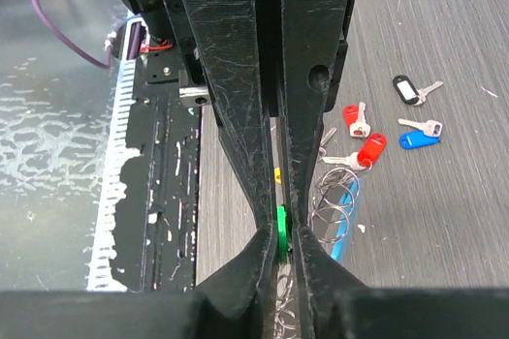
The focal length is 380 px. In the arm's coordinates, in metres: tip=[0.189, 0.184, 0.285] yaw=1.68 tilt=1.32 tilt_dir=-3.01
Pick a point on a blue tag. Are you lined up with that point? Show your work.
Blue tag: pixel (413, 139)
Spot straight below the gripper: (285, 231)
Error right in the image ≈ 0.127 m
Error up in the image ≈ 0.198 m
Image right, in the arm's axes = (cos(yaw), sin(yaw)) = (cos(1.68), sin(1.68)) = (-0.109, 0.994)
Image up, in the arm's axes = (-sin(yaw), cos(yaw)) = (-0.994, -0.109)
Move = error right * image right + error up * image up = 0.127 * (-0.109, 0.994) + 0.198 * (-0.994, -0.109) = (-0.211, 0.105) m
Goal = tip + move = (0.189, 0.184) + (-0.211, 0.105) = (-0.022, 0.289) m
Length of the move = sqrt((-0.211)^2 + 0.105^2) = 0.236 m
Lined up (within 0.02 m)? 0.236 >= 0.02, so no
